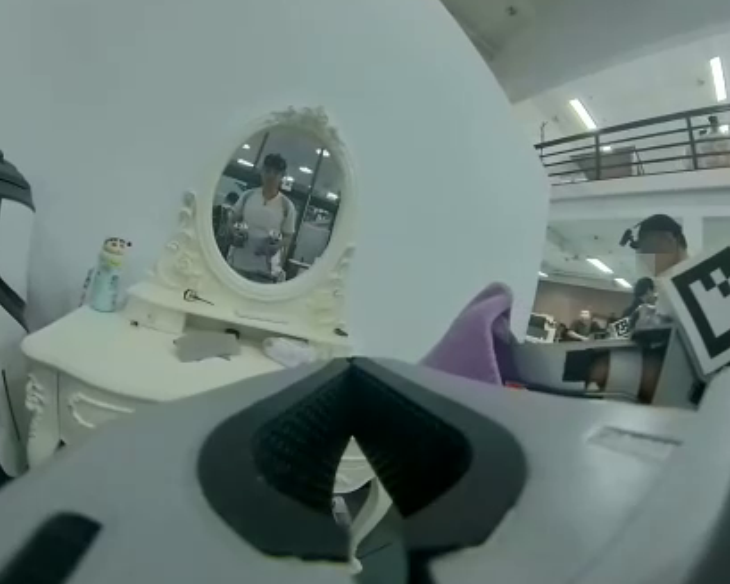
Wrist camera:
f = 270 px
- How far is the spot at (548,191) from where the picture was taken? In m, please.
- 1.706 meters.
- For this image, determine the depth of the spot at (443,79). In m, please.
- 1.087 meters.
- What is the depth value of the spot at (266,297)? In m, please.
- 0.920 meters.
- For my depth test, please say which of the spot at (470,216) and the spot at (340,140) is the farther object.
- The spot at (470,216).
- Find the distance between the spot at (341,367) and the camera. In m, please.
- 0.107 meters.
